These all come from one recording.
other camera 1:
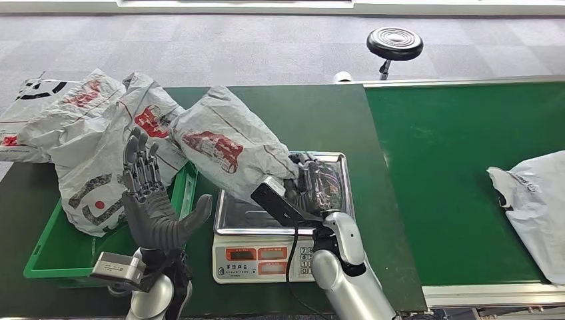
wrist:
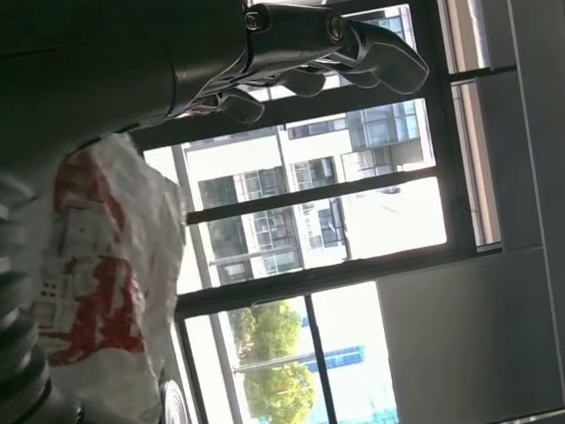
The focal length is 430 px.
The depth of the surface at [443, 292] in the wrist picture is 3.2 meters.
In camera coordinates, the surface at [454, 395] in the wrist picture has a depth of 3.2 meters.
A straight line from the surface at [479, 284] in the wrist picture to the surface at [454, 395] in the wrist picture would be 0.9 meters long.
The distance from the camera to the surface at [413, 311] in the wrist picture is 3.2 meters.
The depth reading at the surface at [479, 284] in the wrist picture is 3.2 meters.
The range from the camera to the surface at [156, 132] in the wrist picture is 3.1 meters.
